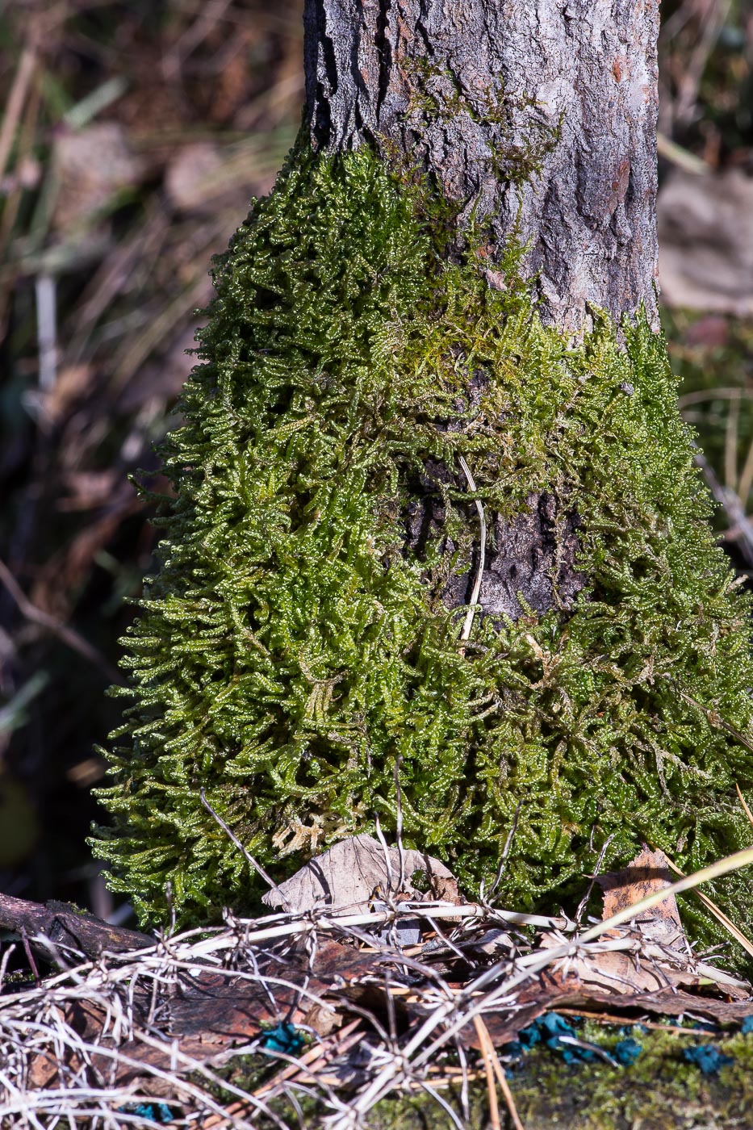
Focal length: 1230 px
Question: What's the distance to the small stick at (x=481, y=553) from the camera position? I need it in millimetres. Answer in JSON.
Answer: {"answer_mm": 340}

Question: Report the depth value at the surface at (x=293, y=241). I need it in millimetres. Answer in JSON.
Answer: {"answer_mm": 341}

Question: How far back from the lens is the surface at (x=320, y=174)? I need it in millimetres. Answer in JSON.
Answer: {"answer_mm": 340}

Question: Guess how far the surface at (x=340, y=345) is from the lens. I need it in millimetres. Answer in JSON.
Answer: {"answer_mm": 332}

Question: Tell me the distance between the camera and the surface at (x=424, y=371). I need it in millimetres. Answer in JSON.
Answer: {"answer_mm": 336}

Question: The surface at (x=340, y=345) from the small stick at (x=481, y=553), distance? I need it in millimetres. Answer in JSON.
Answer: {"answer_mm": 68}

